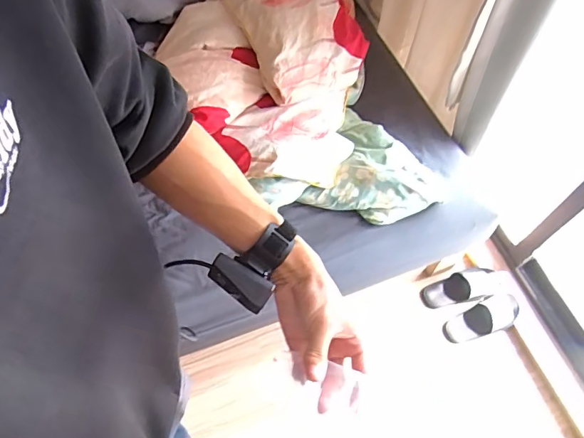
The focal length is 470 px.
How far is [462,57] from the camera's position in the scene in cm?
120.5

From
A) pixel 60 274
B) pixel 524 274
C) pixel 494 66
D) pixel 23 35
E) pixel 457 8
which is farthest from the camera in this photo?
pixel 524 274

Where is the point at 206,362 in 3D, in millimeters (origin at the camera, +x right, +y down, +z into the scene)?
(-277, 469, 1524)

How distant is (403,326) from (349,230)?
0.54m

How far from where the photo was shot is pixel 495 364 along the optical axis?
150.0 cm

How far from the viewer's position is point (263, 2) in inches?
48.15

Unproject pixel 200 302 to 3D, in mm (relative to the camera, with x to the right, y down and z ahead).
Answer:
(-226, 206, 1155)

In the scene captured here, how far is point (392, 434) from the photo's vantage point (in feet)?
4.73

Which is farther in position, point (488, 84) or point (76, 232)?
point (488, 84)

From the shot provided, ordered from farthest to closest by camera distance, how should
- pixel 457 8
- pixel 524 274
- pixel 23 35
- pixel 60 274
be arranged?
pixel 524 274, pixel 457 8, pixel 60 274, pixel 23 35

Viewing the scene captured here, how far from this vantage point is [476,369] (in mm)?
1509

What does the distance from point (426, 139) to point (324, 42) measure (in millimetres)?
419

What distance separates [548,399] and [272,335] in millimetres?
876

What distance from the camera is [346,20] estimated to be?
133.6cm

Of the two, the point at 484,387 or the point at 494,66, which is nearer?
the point at 494,66

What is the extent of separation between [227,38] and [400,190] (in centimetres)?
60.9

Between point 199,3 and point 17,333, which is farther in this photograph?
point 199,3

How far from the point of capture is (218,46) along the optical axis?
1253mm

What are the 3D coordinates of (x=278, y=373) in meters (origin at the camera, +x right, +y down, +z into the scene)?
(-0.041, 0.488, 1.475)

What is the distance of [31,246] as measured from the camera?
270 mm

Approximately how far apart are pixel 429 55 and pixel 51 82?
147.9 cm

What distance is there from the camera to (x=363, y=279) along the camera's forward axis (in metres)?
1.31

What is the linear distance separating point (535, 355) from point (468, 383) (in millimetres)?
229
